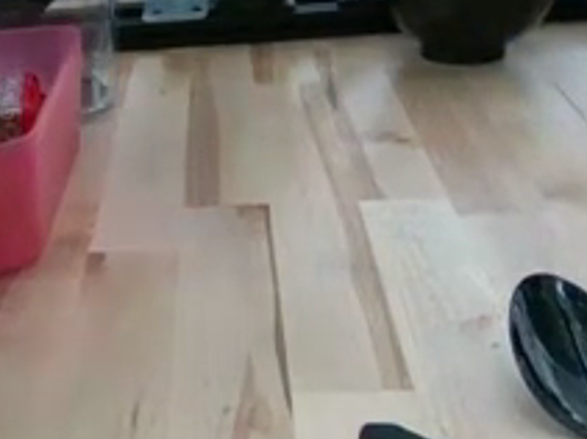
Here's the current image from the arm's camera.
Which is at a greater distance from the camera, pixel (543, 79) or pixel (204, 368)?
pixel (543, 79)
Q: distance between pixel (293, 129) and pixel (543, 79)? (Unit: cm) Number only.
17.3
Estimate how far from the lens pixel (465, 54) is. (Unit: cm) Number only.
65.2
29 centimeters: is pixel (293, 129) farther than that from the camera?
yes
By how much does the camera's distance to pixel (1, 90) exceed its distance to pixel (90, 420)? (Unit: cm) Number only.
18.1
